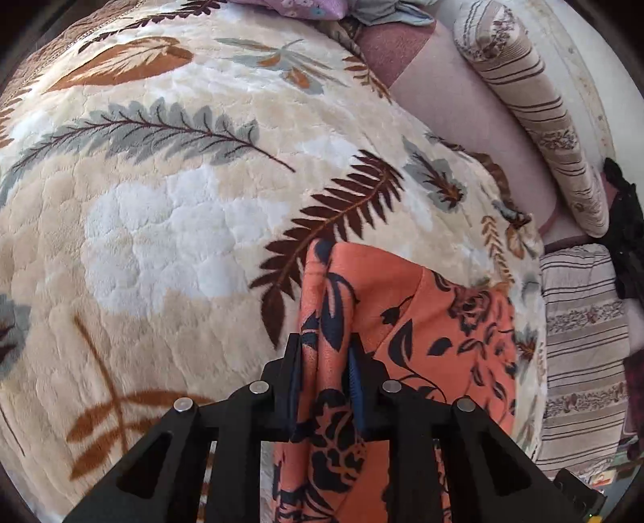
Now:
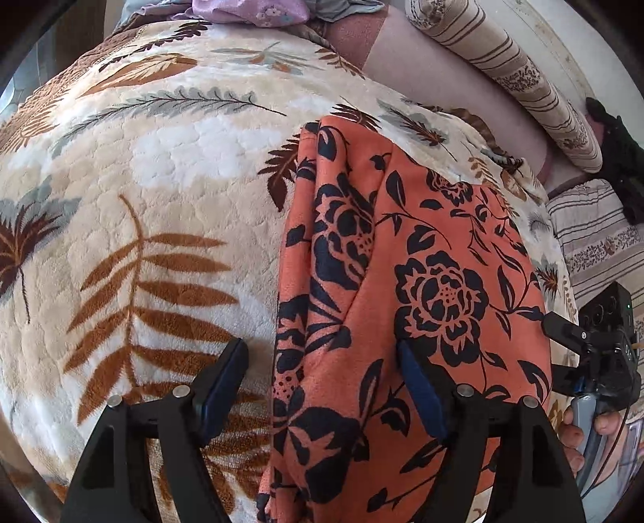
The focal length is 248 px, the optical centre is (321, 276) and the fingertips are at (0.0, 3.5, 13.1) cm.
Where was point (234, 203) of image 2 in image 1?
[219, 340]
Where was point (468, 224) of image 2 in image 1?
[472, 358]
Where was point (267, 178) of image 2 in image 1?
[261, 295]
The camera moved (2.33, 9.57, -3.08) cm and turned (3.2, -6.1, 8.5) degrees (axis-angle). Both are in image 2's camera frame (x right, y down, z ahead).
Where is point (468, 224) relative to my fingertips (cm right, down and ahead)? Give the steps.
In image 1: (472, 358)
Lens distortion: too large to triangulate
Estimated depth ≈ 17.1 cm
Right of the camera ≈ 11.8 cm
Down from the camera ≈ -4.2 cm
Offset = (right, down, depth) - fingertips = (11.8, -4.2, 17.1) - (0.0, 3.5, 13.1) = (11.8, -7.7, 4.0) cm
Would closing now pinch that exact spot? no
